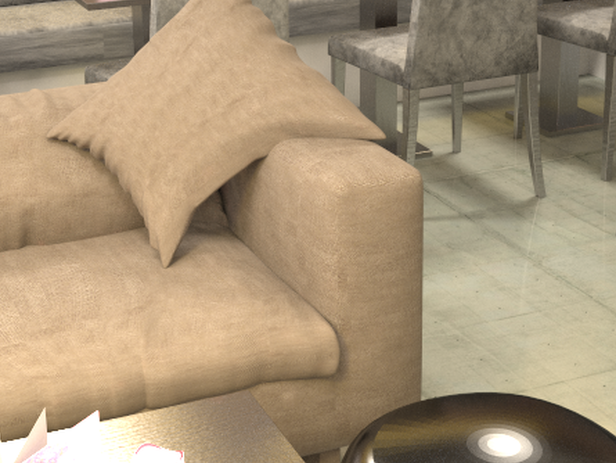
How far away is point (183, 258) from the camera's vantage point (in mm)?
2302

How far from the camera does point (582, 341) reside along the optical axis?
114 inches

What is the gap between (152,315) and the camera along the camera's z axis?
210 centimetres

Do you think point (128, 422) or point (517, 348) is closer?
point (128, 422)

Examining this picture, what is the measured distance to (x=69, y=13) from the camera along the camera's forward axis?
4.03 m

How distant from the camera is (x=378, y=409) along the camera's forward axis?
2.22m

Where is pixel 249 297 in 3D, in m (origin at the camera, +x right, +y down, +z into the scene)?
(-0.10, 0.11, 2.16)

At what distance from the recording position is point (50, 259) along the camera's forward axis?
2299 mm

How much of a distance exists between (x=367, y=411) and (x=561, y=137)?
7.27ft

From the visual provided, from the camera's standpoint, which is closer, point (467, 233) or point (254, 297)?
point (254, 297)

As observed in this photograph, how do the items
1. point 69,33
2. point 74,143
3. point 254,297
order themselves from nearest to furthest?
point 254,297 < point 74,143 < point 69,33

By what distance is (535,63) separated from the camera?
354 cm

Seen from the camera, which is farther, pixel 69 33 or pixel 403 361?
pixel 69 33

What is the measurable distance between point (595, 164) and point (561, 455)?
2.44 m

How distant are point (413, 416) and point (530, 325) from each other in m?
1.27

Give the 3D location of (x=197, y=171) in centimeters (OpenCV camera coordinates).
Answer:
(-20, -11, 225)

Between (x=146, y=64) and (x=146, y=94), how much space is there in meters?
0.06

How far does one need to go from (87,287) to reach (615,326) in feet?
4.38

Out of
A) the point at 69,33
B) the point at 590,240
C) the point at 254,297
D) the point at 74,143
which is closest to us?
the point at 254,297

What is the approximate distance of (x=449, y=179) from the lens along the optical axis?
385 centimetres

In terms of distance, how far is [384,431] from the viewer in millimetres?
1715

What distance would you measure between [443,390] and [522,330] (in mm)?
341

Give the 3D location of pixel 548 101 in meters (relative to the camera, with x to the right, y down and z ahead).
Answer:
(0.83, -0.45, 4.32)
